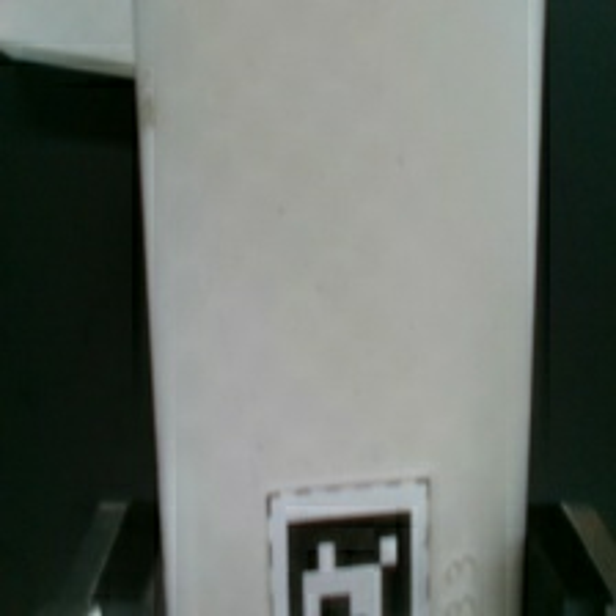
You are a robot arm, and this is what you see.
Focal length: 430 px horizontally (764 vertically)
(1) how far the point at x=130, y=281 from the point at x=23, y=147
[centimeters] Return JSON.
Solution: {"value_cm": 5.7}
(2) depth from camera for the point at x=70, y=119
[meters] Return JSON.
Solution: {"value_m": 0.205}
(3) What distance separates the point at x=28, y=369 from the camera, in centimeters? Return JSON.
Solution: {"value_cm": 21.0}
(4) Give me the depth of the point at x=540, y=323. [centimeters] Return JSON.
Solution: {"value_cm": 28.6}
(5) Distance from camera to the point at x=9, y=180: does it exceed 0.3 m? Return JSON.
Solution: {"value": false}
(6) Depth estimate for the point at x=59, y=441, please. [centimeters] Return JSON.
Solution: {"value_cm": 21.6}
